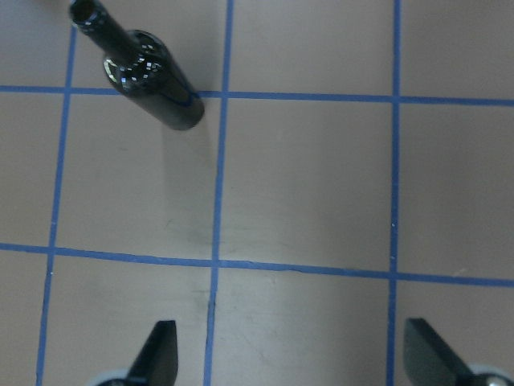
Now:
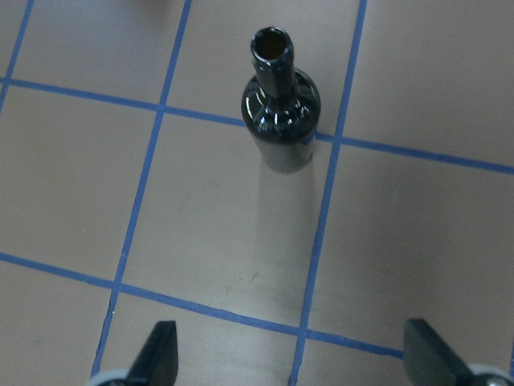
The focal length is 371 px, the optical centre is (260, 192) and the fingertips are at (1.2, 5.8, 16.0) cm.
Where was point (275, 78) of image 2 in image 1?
[104, 37]
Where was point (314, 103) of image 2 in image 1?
[164, 59]
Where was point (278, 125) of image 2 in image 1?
[137, 81]
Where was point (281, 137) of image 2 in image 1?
[145, 90]
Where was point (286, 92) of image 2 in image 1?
[126, 51]
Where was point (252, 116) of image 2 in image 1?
[114, 79]
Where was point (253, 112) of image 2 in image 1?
[114, 76]
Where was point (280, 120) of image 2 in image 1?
[138, 77]
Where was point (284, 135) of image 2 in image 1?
[147, 88]
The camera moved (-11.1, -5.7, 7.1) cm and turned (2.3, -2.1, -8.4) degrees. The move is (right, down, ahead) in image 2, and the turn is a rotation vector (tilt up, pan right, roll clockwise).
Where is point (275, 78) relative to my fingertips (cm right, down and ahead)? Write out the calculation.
In image 1: (104, 37)
Lens distortion: small
Without the rotation = (104, 37) rotated by (-2.3, 2.1, 8.4) degrees = (145, 37)
Disparity in x = 145 − 275 = -130 px
Pixels from centre = 145 − 260 = -115 px
Depth = (focal length × move right − pixels from centre × move ahead) / disparity = (371 × (-11.1) − (-115) × 7.1) / (-130) = (-4118.1 − (-816.5)) / (-130) = -3301.6 / (-130) = 25.4 cm
Right of the camera = (x − centre x) × depth / focal length = (275 − 260) × 25.4 / 371 = 1.0 cm
Down from the camera = (y − centre y) × depth / focal length = (78 − 192) × 25.4 / 371 = -7.8 cm
From the fingertips = (right, down, depth) − fingertips = (1.0, -7.8, 25.4) − (1.2, 5.8, 16.0) = (-0.2, -13.6, 9.4) cm
Between the fingers? no
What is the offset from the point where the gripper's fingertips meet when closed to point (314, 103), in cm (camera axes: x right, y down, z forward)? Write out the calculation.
In image 1: (164, 59)
Lens distortion: small
Without the rotation = (164, 59) rotated by (-2.3, 2.1, 8.4) degrees = (198, 65)
Disparity in x = 198 − 314 = -116 px
Pixels from centre = 198 − 260 = -62 px
Depth = (focal length × move right − pixels from centre × move ahead) / disparity = (371 × (-11.1) − (-62) × 7.1) / (-116) = (-4118.1 − (-440.2)) / (-116) = -3677.9 / (-116) = 31.7 cm
Right of the camera = (x − centre x) × depth / focal length = (314 − 260) × 31.7 / 371 = 4.6 cm
Down from the camera = (y − centre y) × depth / focal length = (103 − 192) × 31.7 / 371 = -7.6 cm
From the fingertips = (right, down, depth) − fingertips = (4.6, -7.6, 31.7) − (1.2, 5.8, 16.0) = (3.4, -13.4, 15.7) cm
Between the fingers? no
